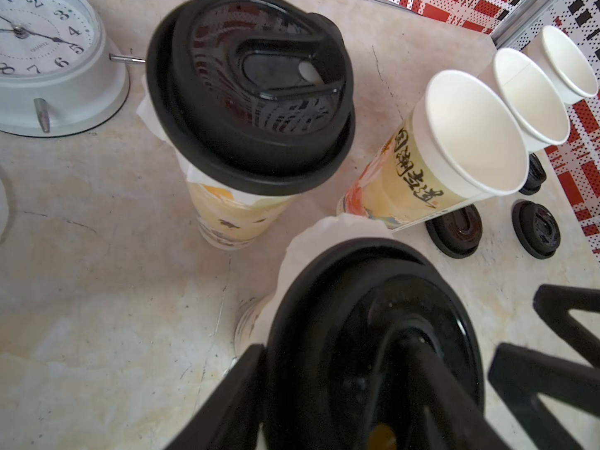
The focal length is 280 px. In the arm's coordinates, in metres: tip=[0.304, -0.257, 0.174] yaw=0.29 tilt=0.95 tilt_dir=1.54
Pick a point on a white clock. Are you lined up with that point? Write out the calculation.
White clock: at (15, 40)
Spot straight below the gripper: (335, 358)
Error right in the picture ≈ -0.200 m
Error up in the picture ≈ 0.191 m
Picture right, in the arm's axes = (cos(yaw), sin(yaw)) = (cos(0.29), sin(0.29)) = (0.958, 0.286)
Picture up, in the arm's axes = (-sin(yaw), cos(yaw)) = (-0.286, 0.958)
Move = error right × picture right + error up × picture up = -0.200 × (0.958, 0.286) + 0.191 × (-0.286, 0.958) = (-0.246, 0.126) m
Goal = tip + move = (0.304, -0.257) + (-0.246, 0.126) = (0.058, -0.131) m
Length of the move = √((-0.246)² + 0.126²) = 0.276 m
Lined up (within 0.02 m)? 0.276 ≥ 0.02, so no
